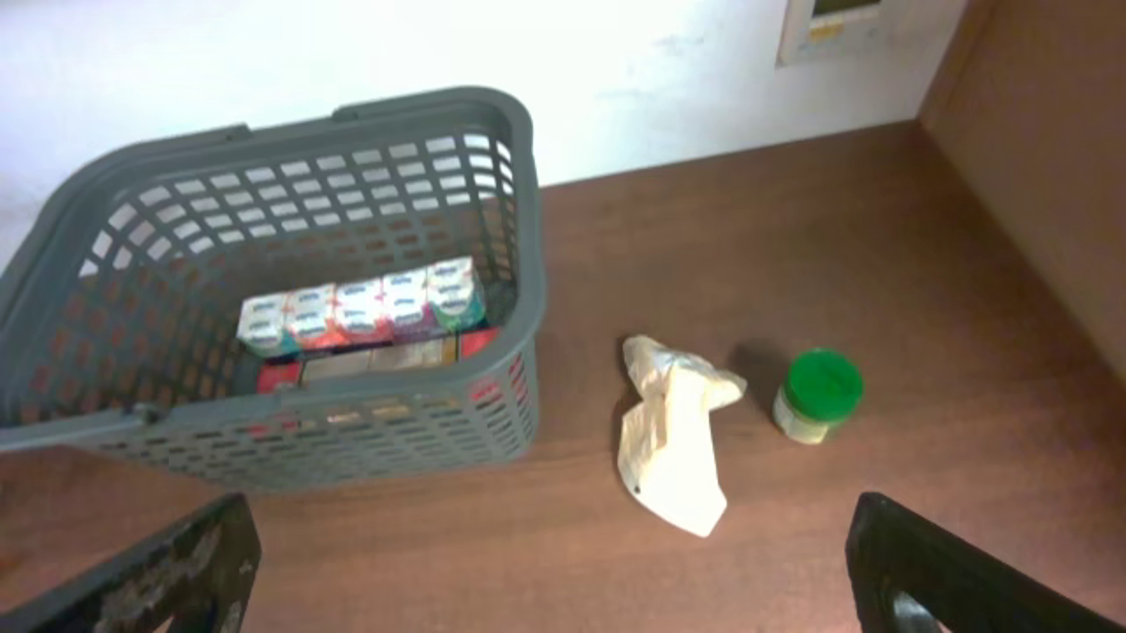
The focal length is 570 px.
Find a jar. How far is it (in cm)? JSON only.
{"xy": [822, 387], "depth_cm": 52.3}
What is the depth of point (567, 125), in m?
0.755
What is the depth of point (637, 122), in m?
0.764
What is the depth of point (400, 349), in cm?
64.2
